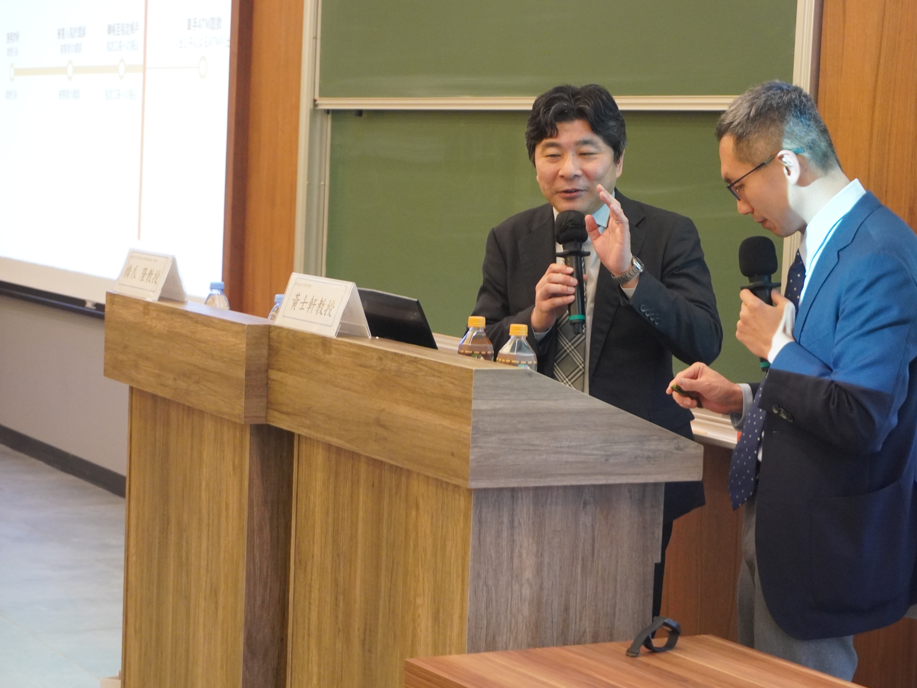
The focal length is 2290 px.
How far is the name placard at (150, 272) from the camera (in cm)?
530.5
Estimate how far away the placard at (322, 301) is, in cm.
455.1
